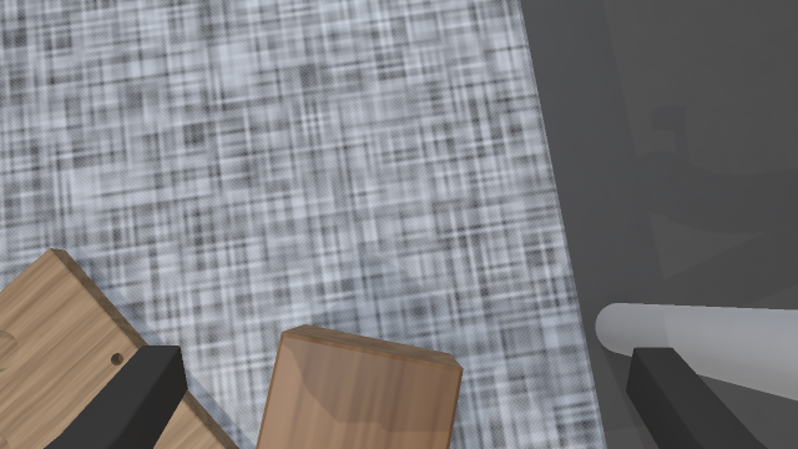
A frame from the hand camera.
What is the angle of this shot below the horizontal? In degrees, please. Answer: 83°
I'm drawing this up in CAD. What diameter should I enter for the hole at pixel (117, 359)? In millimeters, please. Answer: 4 mm
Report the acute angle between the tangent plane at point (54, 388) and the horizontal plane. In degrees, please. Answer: 0°
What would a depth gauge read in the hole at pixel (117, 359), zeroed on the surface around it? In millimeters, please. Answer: 5 mm
